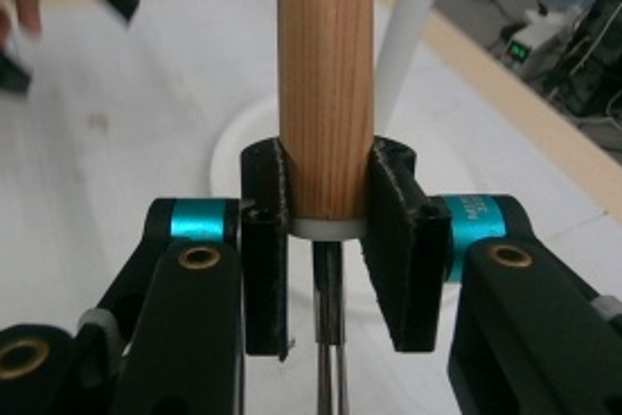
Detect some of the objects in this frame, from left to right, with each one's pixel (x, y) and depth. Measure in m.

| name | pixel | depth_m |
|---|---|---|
| white round plate | [440, 170] | 0.371 |
| white power strip | [528, 48] | 1.505 |

